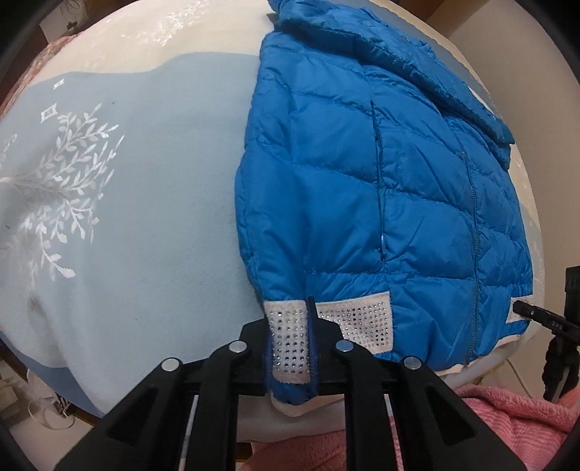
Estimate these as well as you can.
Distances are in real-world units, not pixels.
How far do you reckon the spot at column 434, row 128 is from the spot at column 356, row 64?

around 10 centimetres

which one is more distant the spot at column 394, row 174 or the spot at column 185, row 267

the spot at column 394, row 174

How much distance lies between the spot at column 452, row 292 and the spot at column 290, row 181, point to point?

around 15 centimetres

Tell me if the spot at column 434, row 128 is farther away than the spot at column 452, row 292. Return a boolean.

true

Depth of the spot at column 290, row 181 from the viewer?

around 12 centimetres

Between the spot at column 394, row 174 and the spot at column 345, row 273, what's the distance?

around 8 centimetres

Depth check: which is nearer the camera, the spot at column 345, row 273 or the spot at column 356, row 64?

the spot at column 345, row 273

